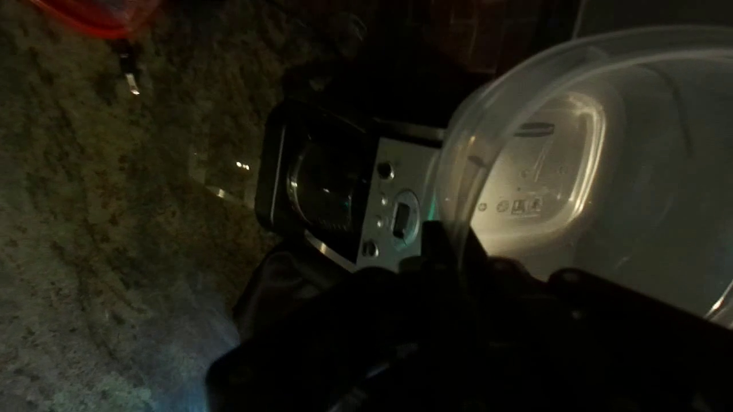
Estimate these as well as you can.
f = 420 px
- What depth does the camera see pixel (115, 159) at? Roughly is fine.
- 49 cm.
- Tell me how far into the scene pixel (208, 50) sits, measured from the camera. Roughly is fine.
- 52 cm.
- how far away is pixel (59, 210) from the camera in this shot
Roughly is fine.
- 46 cm.
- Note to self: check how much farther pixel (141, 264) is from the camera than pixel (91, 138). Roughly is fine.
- 7 cm.
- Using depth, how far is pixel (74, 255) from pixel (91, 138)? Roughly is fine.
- 14 cm.
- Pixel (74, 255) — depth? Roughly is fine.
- 48 cm.
